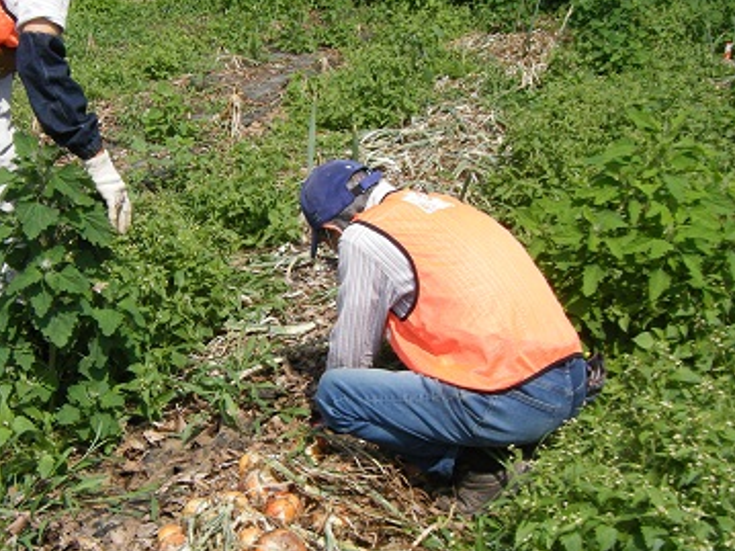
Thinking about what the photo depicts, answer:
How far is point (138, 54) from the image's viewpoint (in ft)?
27.9

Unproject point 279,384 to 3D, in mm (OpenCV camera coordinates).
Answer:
(-347, 428, 4441)

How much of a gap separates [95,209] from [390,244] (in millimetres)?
1086

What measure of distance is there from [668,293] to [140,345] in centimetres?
195

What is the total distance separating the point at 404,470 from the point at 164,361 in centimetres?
106

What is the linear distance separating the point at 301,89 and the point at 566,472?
5.00 m

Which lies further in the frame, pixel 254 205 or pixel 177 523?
pixel 254 205

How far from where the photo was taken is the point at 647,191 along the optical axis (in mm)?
4073

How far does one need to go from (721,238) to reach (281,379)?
169 cm

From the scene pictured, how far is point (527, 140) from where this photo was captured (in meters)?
5.49

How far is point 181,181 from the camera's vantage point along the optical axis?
20.3ft

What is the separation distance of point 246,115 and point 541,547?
520cm

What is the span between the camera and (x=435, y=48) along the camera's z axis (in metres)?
8.08

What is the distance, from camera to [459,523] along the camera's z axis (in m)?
3.70

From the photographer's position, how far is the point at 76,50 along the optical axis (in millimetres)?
8904

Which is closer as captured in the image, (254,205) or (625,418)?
(625,418)

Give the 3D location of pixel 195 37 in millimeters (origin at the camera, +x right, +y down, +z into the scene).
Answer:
(-1409, -1941, 9276)

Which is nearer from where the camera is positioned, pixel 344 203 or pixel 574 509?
pixel 574 509

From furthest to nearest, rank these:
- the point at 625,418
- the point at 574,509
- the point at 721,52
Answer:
the point at 721,52 > the point at 625,418 > the point at 574,509

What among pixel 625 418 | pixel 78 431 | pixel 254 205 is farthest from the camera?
pixel 254 205

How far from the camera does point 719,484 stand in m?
2.80

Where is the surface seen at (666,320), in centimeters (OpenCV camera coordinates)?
(106, 16, 415)

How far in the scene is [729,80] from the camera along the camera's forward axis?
7.10 m
